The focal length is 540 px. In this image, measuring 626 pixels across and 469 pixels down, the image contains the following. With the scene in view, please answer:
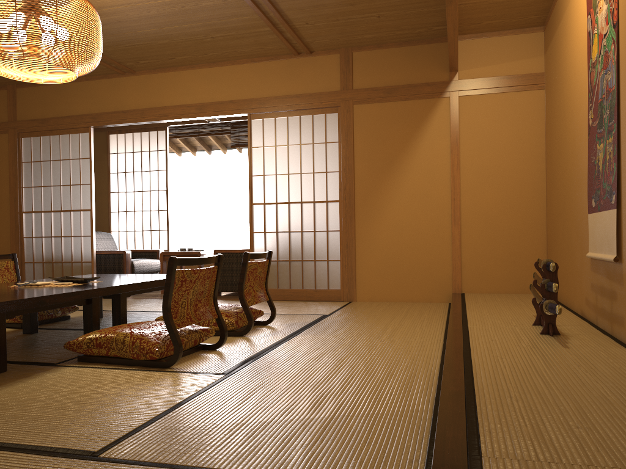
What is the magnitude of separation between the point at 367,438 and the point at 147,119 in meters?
5.08

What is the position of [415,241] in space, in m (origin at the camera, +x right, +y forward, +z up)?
(0.98, 5.19, 0.04)

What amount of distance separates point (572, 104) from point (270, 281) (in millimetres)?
5150

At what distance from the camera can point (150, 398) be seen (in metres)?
2.14

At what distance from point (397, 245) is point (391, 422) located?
3.52 m

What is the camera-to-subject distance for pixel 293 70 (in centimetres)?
548

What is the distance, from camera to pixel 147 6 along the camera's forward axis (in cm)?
432

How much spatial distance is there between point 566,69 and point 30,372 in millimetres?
3926

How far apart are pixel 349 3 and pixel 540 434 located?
379cm

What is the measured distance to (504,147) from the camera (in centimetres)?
497

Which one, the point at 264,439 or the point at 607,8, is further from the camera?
the point at 607,8

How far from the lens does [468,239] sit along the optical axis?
16.6ft

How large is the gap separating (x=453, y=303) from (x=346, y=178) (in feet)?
5.68

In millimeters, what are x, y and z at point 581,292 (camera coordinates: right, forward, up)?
(1752, 3543, -307)

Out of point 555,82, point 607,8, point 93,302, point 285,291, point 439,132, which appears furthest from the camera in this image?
point 285,291

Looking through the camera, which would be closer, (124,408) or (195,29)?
(124,408)

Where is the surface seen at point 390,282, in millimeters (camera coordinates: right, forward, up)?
(756, 5254, -360)

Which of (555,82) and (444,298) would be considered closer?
(555,82)

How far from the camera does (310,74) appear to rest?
17.8 feet

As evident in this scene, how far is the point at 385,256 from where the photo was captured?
5.26m

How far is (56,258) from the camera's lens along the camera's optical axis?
31.3ft

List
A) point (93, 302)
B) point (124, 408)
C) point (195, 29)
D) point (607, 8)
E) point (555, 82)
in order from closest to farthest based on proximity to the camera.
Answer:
point (124, 408), point (607, 8), point (93, 302), point (555, 82), point (195, 29)

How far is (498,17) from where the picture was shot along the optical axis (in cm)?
465
